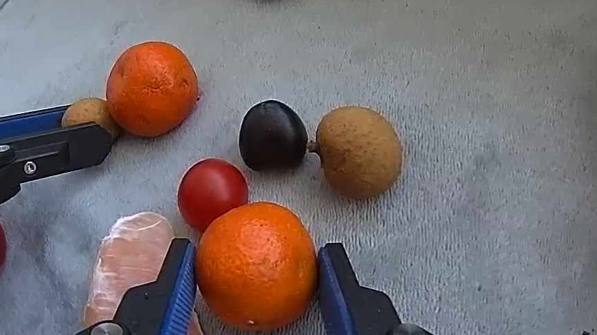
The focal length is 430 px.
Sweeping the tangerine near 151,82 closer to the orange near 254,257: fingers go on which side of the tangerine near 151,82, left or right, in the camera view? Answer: left
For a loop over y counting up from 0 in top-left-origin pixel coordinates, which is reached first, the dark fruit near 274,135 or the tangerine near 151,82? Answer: the tangerine
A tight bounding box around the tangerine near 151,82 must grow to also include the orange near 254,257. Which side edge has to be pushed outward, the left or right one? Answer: right
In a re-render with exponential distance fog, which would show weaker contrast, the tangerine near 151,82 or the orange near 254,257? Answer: the tangerine
